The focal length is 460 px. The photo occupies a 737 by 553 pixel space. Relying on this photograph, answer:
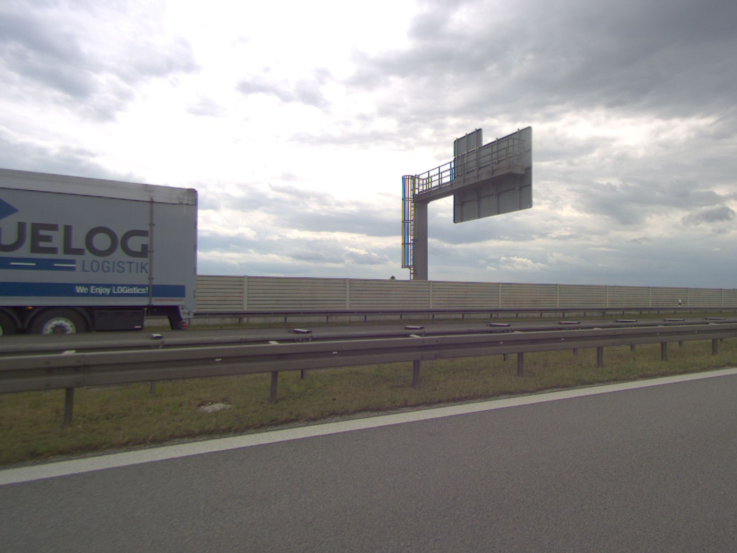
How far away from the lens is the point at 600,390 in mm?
6270

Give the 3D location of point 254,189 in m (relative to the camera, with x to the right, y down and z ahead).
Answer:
(-3.09, -2.30, 12.98)

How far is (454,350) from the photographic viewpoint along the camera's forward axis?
634 centimetres

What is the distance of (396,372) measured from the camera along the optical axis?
7.14 m

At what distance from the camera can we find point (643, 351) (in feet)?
31.6

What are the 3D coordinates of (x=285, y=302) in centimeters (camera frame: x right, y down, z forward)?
(-394, 118, 2250)

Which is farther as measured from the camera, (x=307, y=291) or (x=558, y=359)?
(x=307, y=291)

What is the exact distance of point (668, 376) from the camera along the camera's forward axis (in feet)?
23.5

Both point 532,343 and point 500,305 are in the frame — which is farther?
point 500,305

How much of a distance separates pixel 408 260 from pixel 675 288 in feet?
79.3

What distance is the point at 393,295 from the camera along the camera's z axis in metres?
24.9

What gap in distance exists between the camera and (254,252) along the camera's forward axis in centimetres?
1308

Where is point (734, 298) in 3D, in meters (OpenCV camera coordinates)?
(33.05, 1.89, 39.45)

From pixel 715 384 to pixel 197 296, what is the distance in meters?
11.3

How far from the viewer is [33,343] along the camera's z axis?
18.4ft

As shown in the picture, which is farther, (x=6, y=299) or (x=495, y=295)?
(x=495, y=295)

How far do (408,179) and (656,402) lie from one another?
22.7 m

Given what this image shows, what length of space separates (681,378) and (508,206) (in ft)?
50.2

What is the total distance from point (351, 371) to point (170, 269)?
703 centimetres

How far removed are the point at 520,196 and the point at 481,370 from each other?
15.0 m

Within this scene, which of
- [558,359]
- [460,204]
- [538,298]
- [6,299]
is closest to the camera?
[558,359]

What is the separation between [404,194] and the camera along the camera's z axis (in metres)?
26.7

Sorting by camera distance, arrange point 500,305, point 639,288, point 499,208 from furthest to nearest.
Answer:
point 639,288 > point 500,305 > point 499,208
